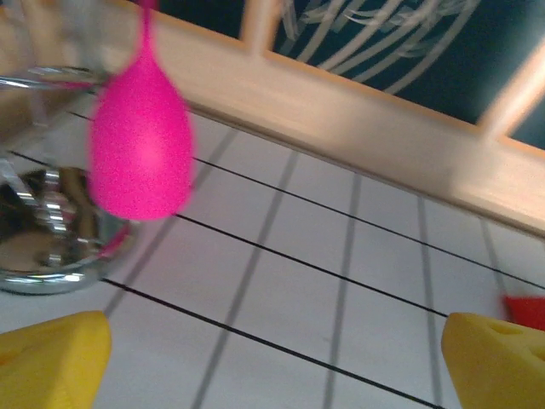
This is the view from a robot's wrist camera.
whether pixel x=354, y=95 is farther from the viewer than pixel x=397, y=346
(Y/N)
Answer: Y.
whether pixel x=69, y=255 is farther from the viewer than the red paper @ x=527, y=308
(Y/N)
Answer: N.
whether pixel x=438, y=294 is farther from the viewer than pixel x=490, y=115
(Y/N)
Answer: N.
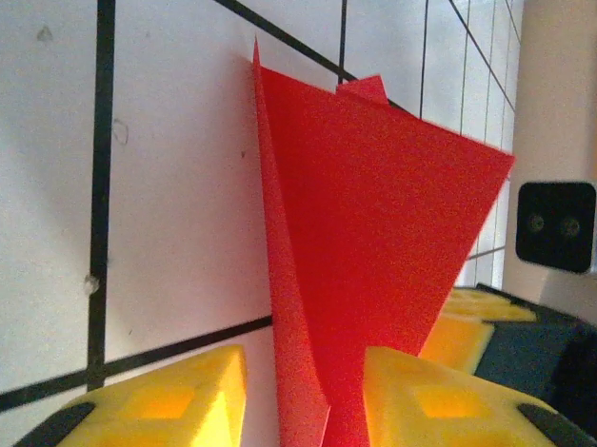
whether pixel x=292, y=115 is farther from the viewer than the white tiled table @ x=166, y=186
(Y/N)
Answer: Y.
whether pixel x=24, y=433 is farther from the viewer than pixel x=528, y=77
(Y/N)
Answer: N.
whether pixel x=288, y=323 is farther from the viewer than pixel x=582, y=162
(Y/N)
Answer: N.
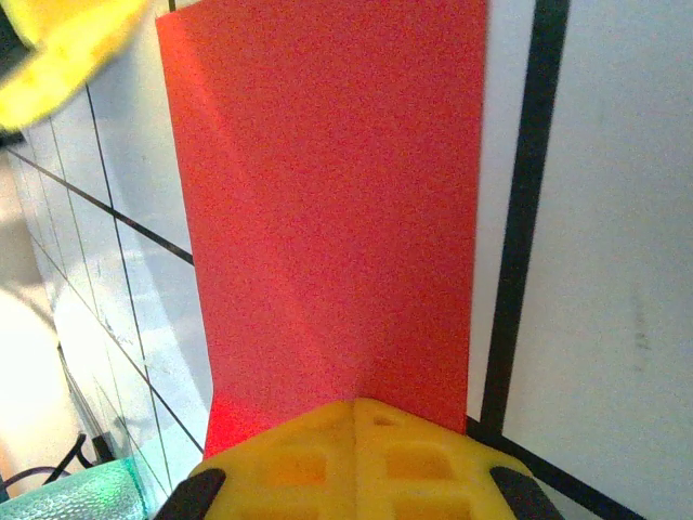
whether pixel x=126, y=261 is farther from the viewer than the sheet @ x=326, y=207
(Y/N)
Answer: Y.
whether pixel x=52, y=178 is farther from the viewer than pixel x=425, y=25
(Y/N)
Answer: Y.
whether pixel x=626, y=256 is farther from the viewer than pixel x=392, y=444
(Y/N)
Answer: N.
